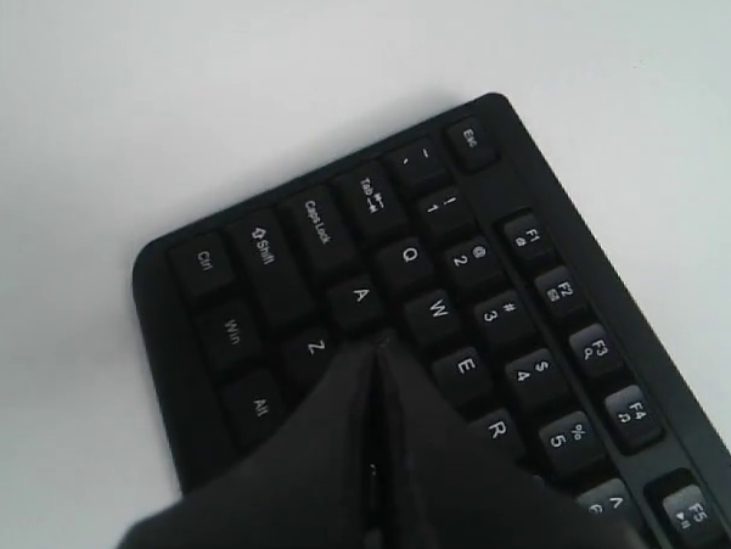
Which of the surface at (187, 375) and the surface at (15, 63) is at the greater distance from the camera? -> The surface at (15, 63)
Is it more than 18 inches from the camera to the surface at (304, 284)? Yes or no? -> No
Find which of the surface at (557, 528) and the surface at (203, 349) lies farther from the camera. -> The surface at (203, 349)
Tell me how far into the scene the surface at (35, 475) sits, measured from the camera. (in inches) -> 7.5 inches
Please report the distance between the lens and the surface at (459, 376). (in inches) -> 6.9 inches
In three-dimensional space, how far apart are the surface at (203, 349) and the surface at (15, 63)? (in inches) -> 5.6 inches
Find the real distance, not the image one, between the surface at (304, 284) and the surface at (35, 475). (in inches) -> 4.0 inches
